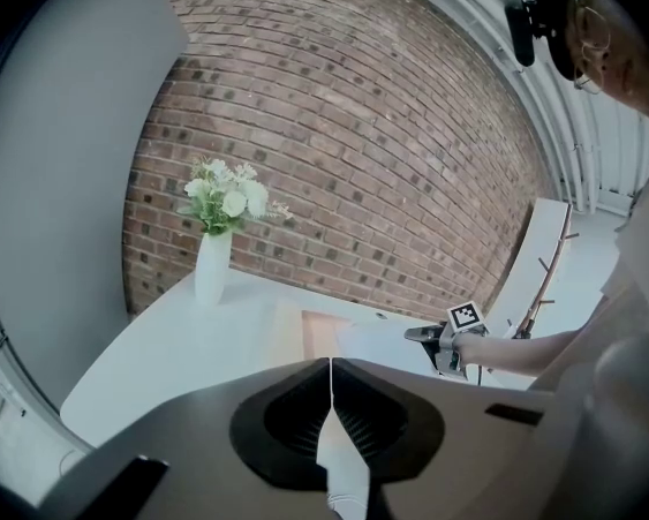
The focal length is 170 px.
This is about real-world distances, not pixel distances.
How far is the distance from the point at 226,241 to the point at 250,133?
0.41 metres

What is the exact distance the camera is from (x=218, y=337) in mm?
312

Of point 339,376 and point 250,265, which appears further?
point 250,265

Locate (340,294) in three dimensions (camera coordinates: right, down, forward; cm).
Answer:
(7.0, 15.2, 74.7)

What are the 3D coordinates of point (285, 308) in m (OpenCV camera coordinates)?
(-0.095, 0.116, 0.405)

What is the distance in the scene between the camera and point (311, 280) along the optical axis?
2.296 ft

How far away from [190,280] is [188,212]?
0.825ft

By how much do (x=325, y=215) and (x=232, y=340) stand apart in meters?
0.50

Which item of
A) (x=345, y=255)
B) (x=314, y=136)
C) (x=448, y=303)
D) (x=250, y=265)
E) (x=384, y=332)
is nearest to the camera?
(x=384, y=332)

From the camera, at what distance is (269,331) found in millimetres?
392

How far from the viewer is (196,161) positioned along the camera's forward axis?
484 millimetres

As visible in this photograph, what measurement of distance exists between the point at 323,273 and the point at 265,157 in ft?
1.57

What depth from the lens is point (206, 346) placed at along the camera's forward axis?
27.9 centimetres

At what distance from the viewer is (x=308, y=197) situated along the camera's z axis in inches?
23.66

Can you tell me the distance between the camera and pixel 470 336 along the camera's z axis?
0.27m

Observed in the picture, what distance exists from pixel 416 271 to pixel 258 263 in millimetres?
723

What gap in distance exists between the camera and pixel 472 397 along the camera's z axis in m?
0.04

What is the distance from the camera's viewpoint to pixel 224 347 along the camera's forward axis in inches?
11.64

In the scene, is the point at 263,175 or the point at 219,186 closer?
the point at 219,186

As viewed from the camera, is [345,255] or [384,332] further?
[345,255]

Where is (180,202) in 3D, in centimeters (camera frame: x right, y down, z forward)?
(-51.0, -21.2, 51.0)

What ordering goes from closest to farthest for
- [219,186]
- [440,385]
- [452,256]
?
[440,385]
[219,186]
[452,256]

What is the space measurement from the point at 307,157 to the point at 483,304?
5.162ft
